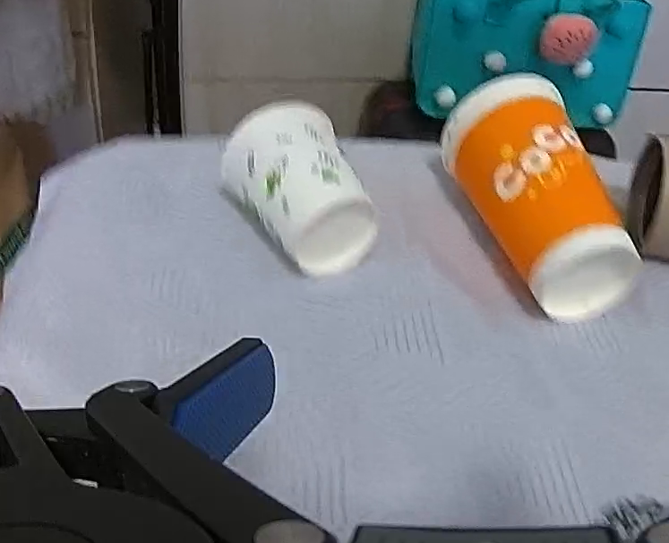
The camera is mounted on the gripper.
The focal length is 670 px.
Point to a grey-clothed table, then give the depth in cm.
[438, 344], 33.0 cm
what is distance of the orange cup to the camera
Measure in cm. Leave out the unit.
33.6
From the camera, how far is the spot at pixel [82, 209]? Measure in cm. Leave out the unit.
39.3
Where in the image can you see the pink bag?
Pink bag not visible
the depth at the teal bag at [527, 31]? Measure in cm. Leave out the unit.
76.0
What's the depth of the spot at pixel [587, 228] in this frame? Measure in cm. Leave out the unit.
31.8
